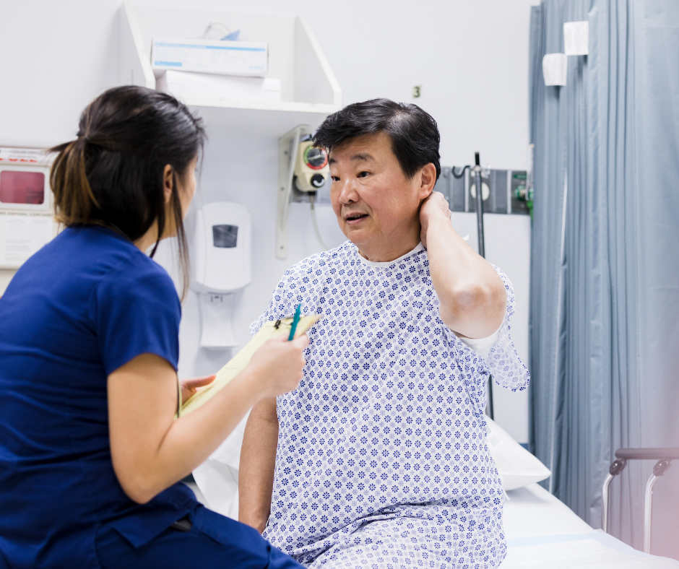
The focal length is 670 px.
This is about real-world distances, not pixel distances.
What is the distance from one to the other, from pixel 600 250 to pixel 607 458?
665 millimetres

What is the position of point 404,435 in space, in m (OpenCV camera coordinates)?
(0.12, 0.28, 1.26)

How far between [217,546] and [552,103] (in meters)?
2.19

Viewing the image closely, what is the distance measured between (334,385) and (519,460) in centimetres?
102

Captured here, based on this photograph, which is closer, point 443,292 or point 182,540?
point 182,540

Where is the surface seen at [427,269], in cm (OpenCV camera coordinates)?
(18, -3, 138)

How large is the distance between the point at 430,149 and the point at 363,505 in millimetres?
710

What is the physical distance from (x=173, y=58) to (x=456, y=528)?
1.58 m

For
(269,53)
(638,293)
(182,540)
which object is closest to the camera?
(182,540)

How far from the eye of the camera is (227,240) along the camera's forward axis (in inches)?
91.4

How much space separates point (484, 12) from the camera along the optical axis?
264 cm

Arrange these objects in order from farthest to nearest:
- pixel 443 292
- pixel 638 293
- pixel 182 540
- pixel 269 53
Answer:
pixel 269 53 > pixel 638 293 > pixel 443 292 > pixel 182 540

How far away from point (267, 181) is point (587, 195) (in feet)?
3.66

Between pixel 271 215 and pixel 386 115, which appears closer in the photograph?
pixel 386 115

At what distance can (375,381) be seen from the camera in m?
1.30

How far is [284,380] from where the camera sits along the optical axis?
84 centimetres

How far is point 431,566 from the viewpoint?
1168 mm

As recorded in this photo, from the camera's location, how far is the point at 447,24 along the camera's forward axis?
261 cm

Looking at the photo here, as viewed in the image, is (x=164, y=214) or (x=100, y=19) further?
(x=100, y=19)

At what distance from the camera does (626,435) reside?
81.9 inches

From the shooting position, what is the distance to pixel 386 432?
4.14ft

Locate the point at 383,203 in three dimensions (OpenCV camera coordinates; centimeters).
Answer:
(9, -16, 133)

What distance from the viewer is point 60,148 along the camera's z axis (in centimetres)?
84
